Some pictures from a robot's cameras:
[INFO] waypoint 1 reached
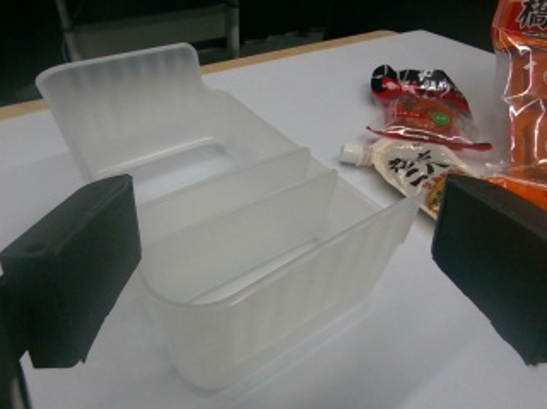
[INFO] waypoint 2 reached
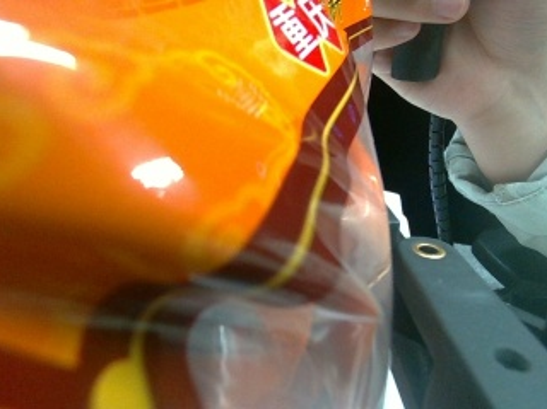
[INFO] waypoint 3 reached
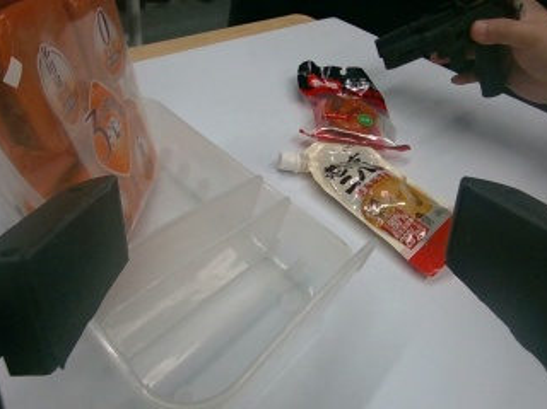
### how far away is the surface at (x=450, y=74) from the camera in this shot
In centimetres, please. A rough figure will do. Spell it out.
fifty-nine centimetres

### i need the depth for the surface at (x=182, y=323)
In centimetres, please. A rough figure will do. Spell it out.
twenty-three centimetres

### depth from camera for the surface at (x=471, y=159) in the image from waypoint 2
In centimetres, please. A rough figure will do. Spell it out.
twenty-seven centimetres

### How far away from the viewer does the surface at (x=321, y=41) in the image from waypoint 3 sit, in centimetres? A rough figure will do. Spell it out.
fifty-nine centimetres

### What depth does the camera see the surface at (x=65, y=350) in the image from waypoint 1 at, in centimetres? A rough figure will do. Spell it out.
seven centimetres

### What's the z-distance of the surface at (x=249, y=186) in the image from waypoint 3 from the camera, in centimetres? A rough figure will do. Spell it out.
twenty-four centimetres

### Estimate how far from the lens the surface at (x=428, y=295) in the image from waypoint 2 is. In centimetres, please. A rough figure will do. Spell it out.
seven centimetres

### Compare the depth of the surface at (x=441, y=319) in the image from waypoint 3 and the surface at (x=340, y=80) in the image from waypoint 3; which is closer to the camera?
the surface at (x=441, y=319) in the image from waypoint 3

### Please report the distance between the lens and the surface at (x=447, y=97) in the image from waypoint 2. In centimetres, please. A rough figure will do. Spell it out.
twenty-three centimetres

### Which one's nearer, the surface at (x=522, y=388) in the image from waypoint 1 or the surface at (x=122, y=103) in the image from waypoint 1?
the surface at (x=522, y=388) in the image from waypoint 1

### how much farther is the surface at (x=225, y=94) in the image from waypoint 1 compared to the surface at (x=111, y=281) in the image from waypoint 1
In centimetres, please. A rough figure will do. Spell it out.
twenty-four centimetres

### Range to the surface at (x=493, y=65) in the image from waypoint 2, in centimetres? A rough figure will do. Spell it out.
twenty-one centimetres

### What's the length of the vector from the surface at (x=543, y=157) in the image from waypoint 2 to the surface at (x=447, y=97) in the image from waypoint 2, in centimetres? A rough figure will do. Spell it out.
eight centimetres

